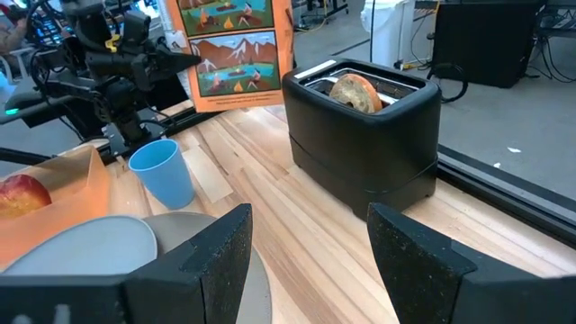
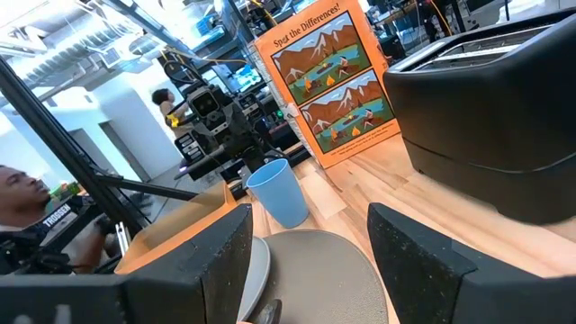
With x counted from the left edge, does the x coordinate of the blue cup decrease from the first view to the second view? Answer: no
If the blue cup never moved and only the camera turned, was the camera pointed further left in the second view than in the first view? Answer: yes
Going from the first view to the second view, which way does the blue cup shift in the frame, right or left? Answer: right
